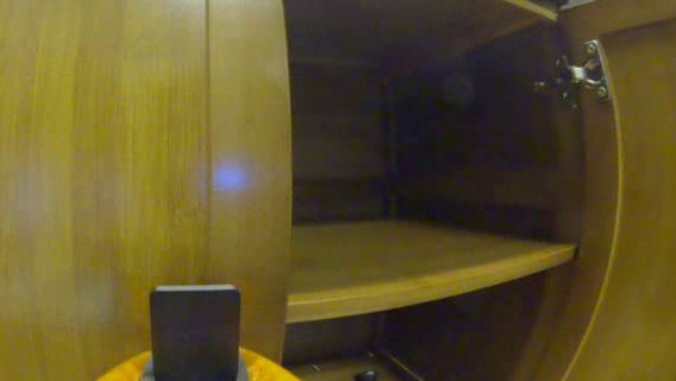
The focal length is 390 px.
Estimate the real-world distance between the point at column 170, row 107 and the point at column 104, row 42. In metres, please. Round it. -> 0.05m
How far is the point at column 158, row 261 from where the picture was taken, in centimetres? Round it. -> 15cm
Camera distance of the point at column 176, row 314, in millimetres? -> 104mm
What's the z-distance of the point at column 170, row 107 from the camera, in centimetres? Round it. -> 15cm
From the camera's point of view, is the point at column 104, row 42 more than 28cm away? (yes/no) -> No
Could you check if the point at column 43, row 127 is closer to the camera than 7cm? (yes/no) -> No
